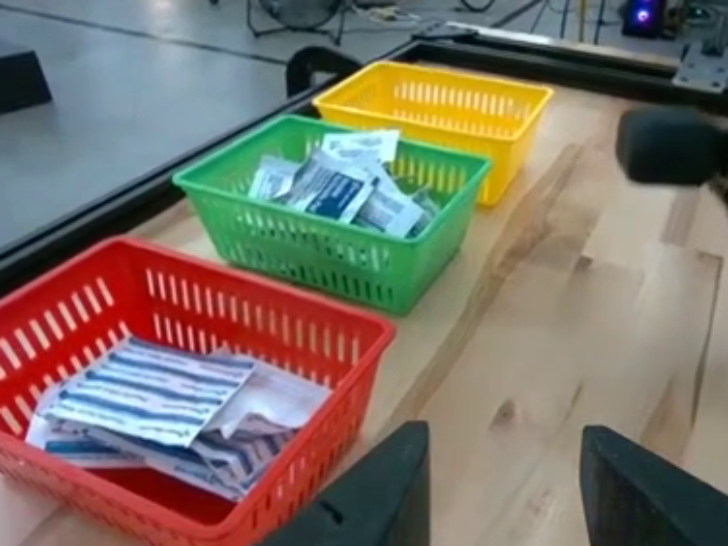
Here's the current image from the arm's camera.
Q1. Without touching the camera, which way should the red basket seen at (x=132, y=287) be moved sideways so that it's centred horizontally in the frame?
A. right
B. left
A1. A

Q2. If the green basket seen at (x=357, y=264) stays perfectly still, does the gripper have to move to the right to line up with it?
A. No
B. Yes
A2. A

Q3. If the gripper moves 31 centimeters straight forward, do its fingertips overshoot the position level with the green basket seen at (x=357, y=264)?
A. No
B. Yes
A3. B

